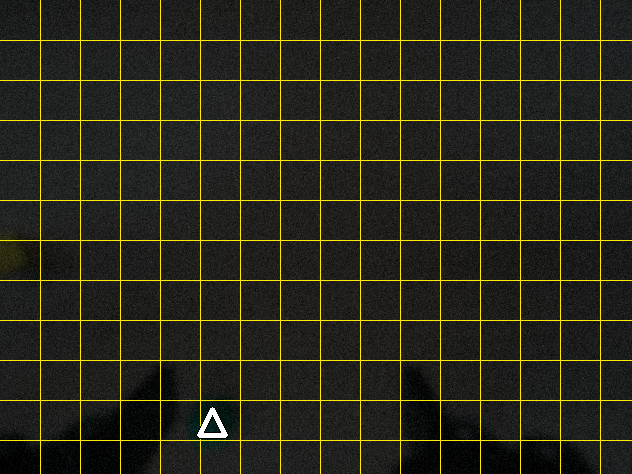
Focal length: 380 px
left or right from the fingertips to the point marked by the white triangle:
left
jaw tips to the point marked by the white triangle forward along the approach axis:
34.9 centimeters
